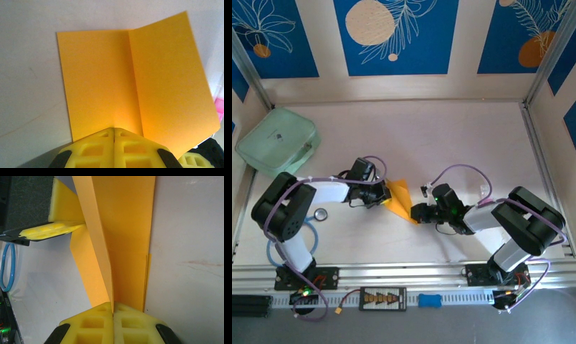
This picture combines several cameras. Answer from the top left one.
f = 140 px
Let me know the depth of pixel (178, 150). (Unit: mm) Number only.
87
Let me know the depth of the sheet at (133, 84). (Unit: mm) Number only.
89
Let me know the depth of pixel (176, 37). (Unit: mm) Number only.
67
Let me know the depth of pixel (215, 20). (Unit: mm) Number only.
149
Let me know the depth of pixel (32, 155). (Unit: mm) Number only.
62
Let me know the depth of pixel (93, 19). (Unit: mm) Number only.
58
